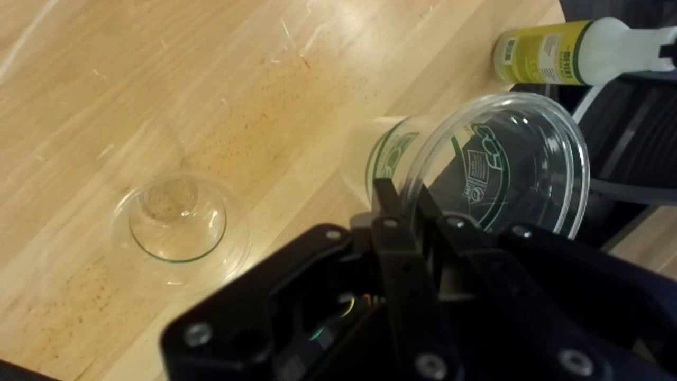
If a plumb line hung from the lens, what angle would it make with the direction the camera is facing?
32 degrees.
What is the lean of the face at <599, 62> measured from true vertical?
18 degrees.
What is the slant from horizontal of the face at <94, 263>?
0 degrees.
